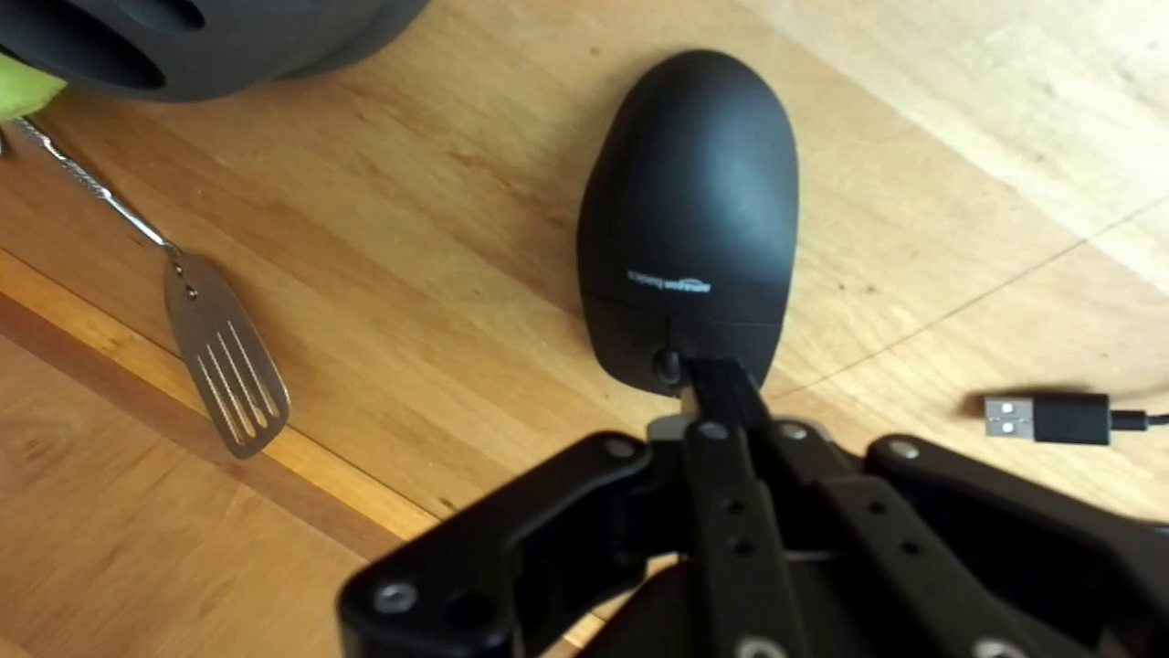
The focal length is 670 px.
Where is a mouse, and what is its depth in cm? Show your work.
Pixel: (689, 191)
Endpoints: (580, 212), (796, 234)
Size in the image = √((796 − 580)² + (234 − 212)²) = 217 px
Real size ≈ 5.7 cm
Depth = focal length × real size ÷ size in the image = 670 × 5.7 ÷ 217 = 17.6 cm
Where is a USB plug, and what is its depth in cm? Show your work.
Pixel: (1050, 418)
Endpoints: (1075, 444), (1077, 393)
Size in the image = √((1077 − 1075)² + (444 − 393)²) = 51 px
Real size ≈ 1.4 cm
Depth = focal length × real size ÷ size in the image = 670 × 1.4 ÷ 51 = 18.4 cm
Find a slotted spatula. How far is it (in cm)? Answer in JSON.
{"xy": [227, 356], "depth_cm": 29.0}
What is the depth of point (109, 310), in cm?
33.0
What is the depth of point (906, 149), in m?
0.169
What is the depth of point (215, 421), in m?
0.312
